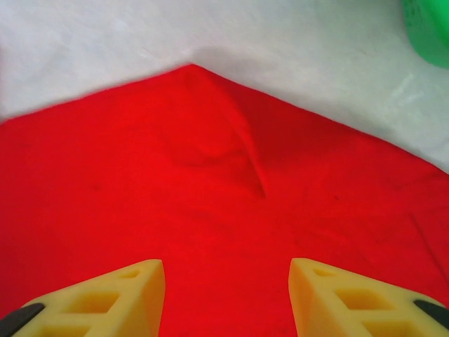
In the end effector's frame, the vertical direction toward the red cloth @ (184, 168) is down.
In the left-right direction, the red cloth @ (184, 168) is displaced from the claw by 3.3 centimetres to the left.
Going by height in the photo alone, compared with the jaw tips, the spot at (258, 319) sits lower.
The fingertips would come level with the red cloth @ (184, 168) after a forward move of 14.2 centimetres.
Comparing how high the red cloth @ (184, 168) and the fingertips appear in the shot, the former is higher.
